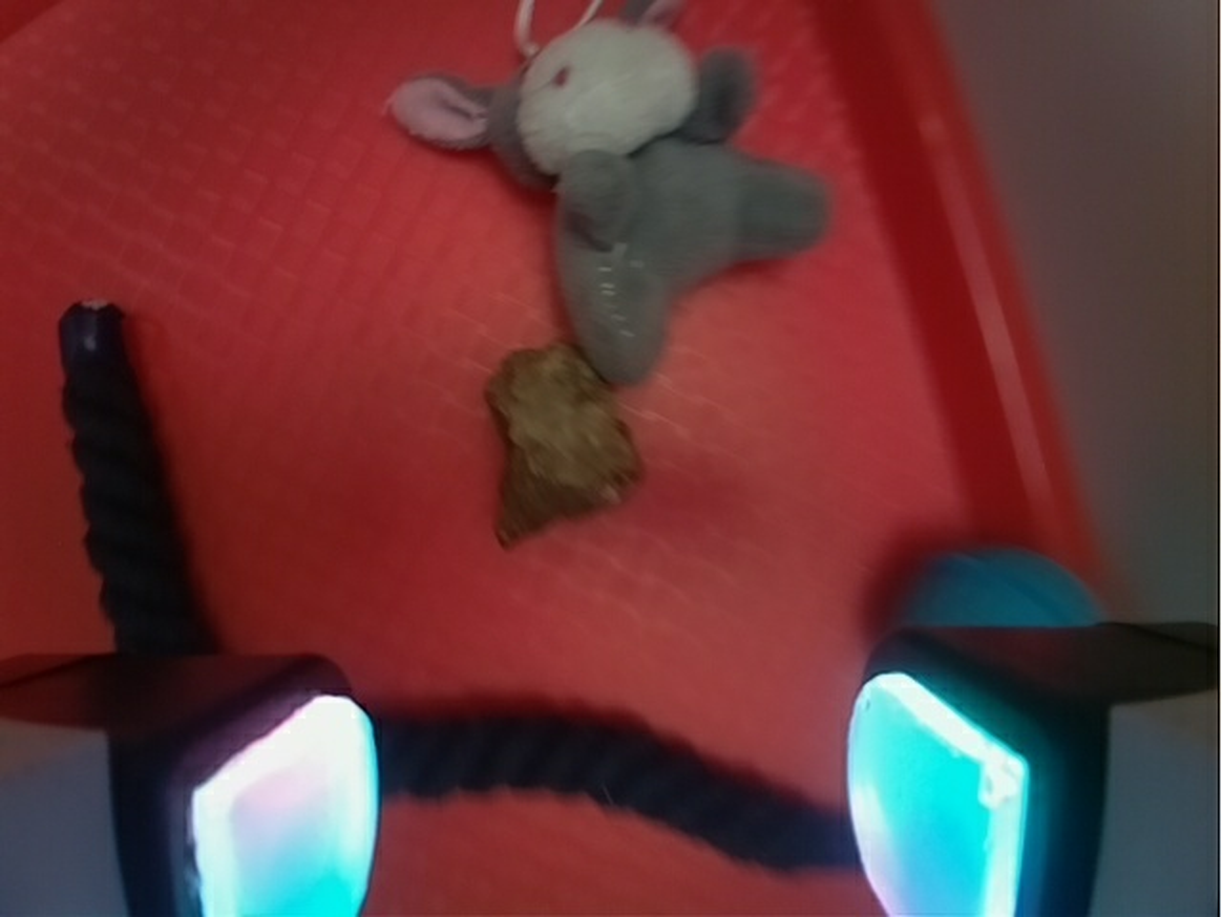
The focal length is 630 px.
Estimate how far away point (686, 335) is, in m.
0.147
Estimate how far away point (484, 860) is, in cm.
15.4
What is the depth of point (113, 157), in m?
0.136
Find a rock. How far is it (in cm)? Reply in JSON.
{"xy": [558, 444], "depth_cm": 12.3}
